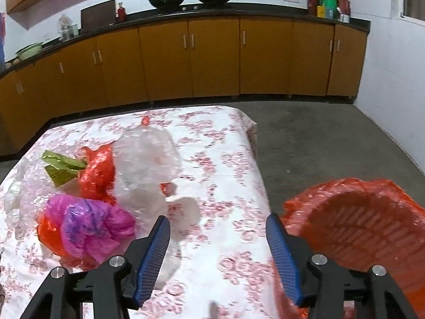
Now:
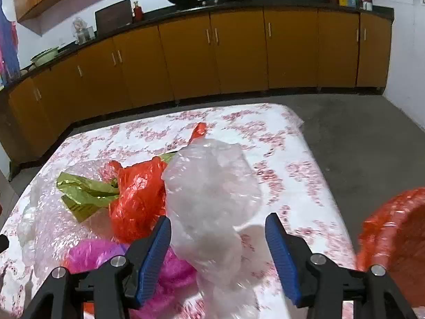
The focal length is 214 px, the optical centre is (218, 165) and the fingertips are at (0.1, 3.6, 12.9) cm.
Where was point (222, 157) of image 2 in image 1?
[155, 139]
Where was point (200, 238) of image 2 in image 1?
[134, 190]
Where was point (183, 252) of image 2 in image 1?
[123, 201]
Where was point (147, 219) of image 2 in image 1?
[105, 183]
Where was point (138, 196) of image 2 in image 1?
[99, 166]
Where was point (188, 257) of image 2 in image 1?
[126, 205]
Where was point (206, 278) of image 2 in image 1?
[138, 225]
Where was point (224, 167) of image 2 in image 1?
[155, 145]
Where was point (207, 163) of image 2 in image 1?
[143, 141]
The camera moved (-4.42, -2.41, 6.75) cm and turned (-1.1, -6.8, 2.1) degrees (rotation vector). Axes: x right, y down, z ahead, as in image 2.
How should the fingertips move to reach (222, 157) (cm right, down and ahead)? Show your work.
Match in image 1: (155, 139)
Lens distortion: too large to triangulate
Depth ≈ 14.1 cm
Right of the camera = (x - centre x) × depth / focal length = (222 - 218) × 14.1 / 214 = 0.3 cm
Down from the camera = (y - centre y) × depth / focal length = (157 - 165) × 14.1 / 214 = -0.5 cm
Offset = (right, down, depth) - fingertips = (0.3, -0.5, 14.1) - (0.1, 3.6, 12.9) = (0.2, -4.1, 1.2) cm
Between the fingers? no
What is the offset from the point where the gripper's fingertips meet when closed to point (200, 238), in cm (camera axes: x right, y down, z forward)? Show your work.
Match in image 1: (134, 190)
Lens distortion: small
Corrected for the turn = (134, 190) rotated by (1.1, 6.8, -2.1) degrees = (163, 187)
Shift in y = 187 - 238 = -51 px
Pixels from centre = 187 - 165 = 22 px
Depth = (focal length × move down - pixels from centre × move ahead) / shift = (214 × (-2.41) - 22 × 6.75) / (-51) = (-515.74 - 148.5) / (-51) = -664.24 / (-51) = 13.0 cm
Right of the camera ≈ -1.2 cm
Down from the camera ≈ 4.7 cm
Offset = (right, down, depth) - fingertips = (-1.2, 4.7, 13.0) - (0.1, 3.6, 12.9) = (-1.3, 1.1, 0.1) cm
Between the fingers? maybe
